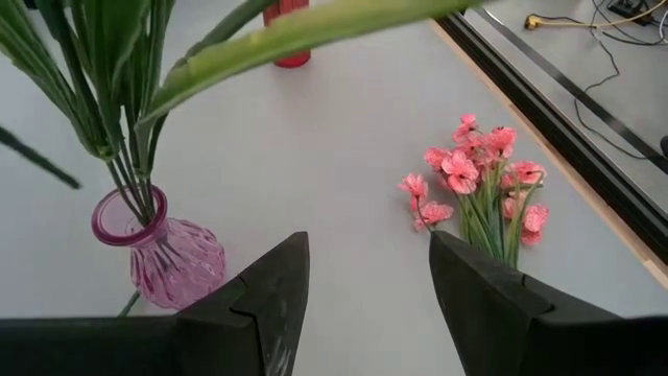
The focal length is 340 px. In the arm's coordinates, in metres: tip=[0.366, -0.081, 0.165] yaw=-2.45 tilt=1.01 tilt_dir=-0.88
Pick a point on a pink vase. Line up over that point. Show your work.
Pink vase: pixel (158, 251)
Going straight down, the gripper lands at: (351, 355)
Gap right in the image ≈ -0.117 m
Gap up in the image ≈ 0.038 m
Image right, in the arm's axes = (cos(yaw), sin(yaw)) = (cos(-2.45), sin(-2.45)) = (-0.770, -0.638)
Image up, in the arm's axes = (-sin(yaw), cos(yaw)) = (0.638, -0.770)
Move = gap right × image right + gap up × image up = -0.117 × (-0.770, -0.638) + 0.038 × (0.638, -0.770) = (0.114, 0.045) m
Target = tip + move = (0.366, -0.081) + (0.114, 0.045) = (0.480, -0.036) m
Distance to move = √(0.114² + 0.045²) = 0.123 m
Already lined up (within 0.02 m)? 0.123 ≥ 0.02, so no
